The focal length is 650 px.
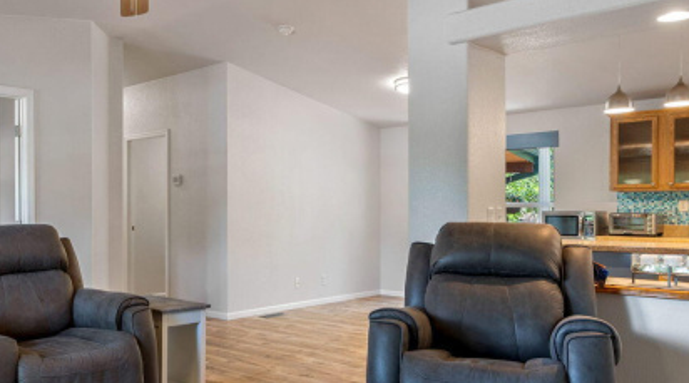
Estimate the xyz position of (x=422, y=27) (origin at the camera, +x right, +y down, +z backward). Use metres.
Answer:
(0.39, -0.90, -3.73)

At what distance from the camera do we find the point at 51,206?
456 centimetres

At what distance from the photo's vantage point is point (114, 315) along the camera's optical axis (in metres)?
3.20

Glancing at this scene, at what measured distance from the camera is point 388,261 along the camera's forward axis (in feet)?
28.3

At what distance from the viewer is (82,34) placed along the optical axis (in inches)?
190

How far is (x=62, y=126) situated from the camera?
185 inches

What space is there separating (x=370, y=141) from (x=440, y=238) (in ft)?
17.4

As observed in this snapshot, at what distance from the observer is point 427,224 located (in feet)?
12.2

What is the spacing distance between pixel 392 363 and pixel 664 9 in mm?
2003

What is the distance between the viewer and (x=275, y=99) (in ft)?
23.1

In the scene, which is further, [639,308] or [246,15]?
[246,15]

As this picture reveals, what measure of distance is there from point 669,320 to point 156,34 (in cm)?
422

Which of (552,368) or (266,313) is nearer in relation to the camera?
(552,368)

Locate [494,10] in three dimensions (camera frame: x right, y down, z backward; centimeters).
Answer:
(72, -91, -348)

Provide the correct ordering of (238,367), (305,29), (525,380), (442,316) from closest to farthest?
(525,380) → (442,316) → (238,367) → (305,29)

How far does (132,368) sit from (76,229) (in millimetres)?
2100

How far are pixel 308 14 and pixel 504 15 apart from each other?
6.47 ft

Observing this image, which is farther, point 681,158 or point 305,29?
point 681,158

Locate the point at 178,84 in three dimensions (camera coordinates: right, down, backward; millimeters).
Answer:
(-1834, -1163, -6841)

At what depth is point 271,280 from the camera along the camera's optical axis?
700 cm

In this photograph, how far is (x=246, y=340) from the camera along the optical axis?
18.0ft

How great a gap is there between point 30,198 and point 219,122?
94.0 inches

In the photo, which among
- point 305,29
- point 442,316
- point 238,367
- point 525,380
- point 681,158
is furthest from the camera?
point 681,158
